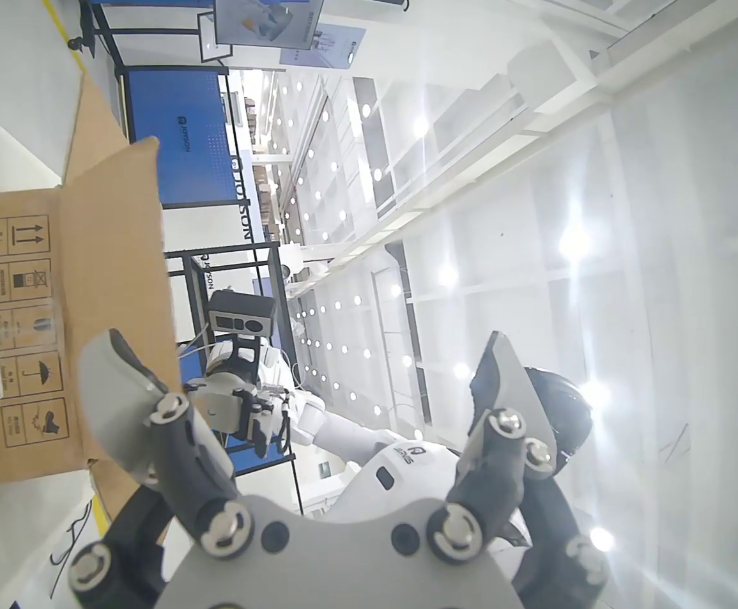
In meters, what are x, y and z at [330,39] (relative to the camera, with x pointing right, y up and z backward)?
(-0.391, 2.702, -3.121)

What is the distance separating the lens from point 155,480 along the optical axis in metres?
0.074

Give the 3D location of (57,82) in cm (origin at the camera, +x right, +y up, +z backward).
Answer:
(-192.6, 139.9, -162.9)

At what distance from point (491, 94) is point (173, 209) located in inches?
179.06

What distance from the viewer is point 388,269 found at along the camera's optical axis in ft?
22.068

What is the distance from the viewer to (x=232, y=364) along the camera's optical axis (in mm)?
347

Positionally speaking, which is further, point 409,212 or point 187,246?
point 409,212

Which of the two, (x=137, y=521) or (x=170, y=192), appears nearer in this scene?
(x=137, y=521)

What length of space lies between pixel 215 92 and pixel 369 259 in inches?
166.62

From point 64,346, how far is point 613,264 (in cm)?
600.8

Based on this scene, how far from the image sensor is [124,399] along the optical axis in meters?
0.075

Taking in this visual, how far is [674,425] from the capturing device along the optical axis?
4.019 m

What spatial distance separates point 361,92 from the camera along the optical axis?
492.9 centimetres

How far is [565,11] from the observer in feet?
11.750

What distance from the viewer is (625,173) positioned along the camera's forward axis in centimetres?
457.9

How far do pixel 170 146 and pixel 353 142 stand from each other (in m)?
3.216

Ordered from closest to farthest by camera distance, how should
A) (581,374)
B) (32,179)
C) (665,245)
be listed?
(32,179)
(665,245)
(581,374)

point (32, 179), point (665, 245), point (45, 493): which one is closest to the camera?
point (45, 493)

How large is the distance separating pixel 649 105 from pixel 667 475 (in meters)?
4.947

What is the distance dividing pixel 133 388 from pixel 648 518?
6.367 meters

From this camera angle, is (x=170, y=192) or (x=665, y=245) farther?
(x=665, y=245)

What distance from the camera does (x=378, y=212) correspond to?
599.7cm

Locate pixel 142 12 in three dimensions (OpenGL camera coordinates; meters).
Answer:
(-1.889, 2.485, -2.317)
